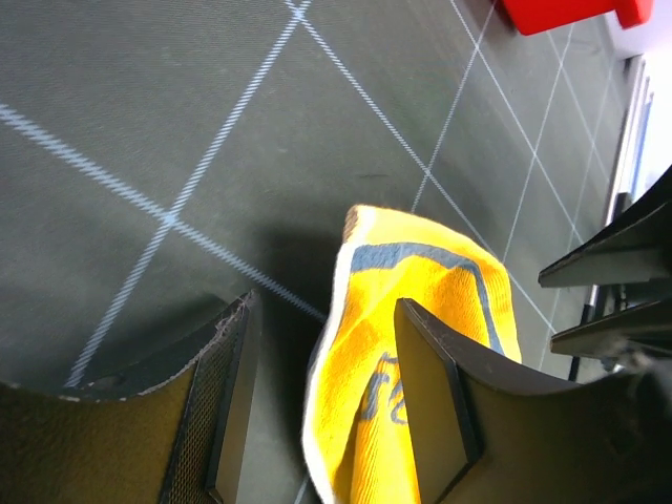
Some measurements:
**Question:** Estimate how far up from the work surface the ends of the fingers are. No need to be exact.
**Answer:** Approx. 29 mm.

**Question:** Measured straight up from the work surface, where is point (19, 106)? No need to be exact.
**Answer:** Approx. 0 mm.

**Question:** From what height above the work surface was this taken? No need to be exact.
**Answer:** Approx. 142 mm.

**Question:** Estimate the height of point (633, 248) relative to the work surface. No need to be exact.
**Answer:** Approx. 81 mm.

